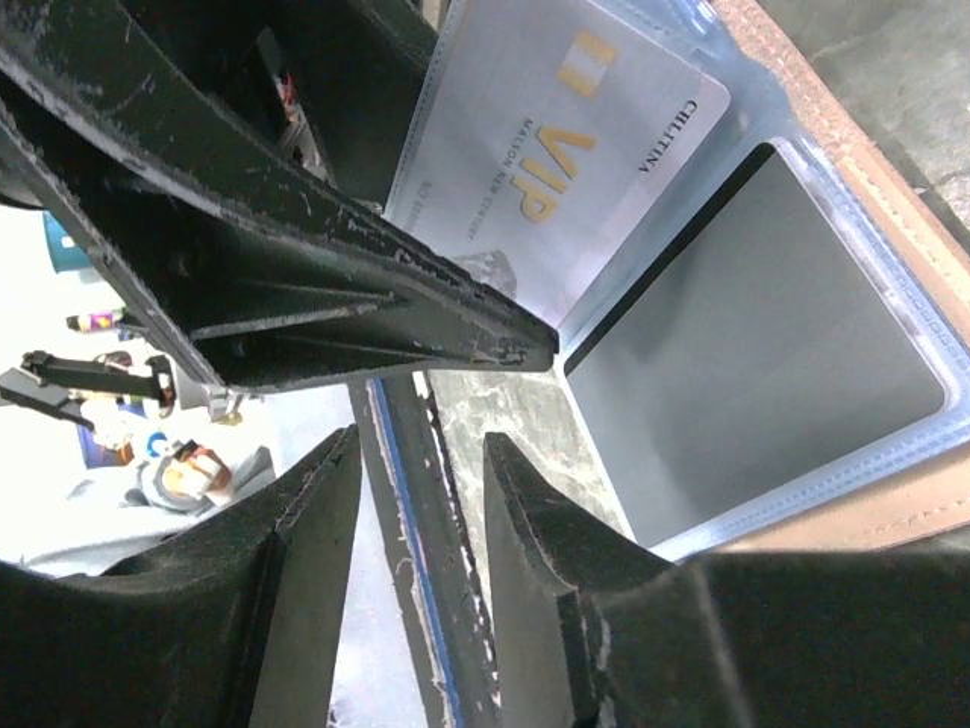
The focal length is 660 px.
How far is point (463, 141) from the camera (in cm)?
15.6
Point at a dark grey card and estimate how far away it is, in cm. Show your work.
Position in the image: (750, 370)
Edges: (655, 266), (799, 476)
Size in the image = sqrt((799 - 655)^2 + (476 - 266)^2) = 255 px
True size: about 5.2 cm
Distance from the camera = focal length * true size / size in the image = 660 * 5.2 / 255 = 13.5 cm
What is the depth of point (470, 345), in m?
0.145
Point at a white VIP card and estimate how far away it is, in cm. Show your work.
Position in the image: (567, 114)
Edges: (429, 73), (647, 210)
Size in the image = sqrt((647 - 429)^2 + (210 - 73)^2) = 257 px
True size: about 5.8 cm
Distance from the camera = focal length * true size / size in the image = 660 * 5.8 / 257 = 14.9 cm
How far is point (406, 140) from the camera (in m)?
0.164
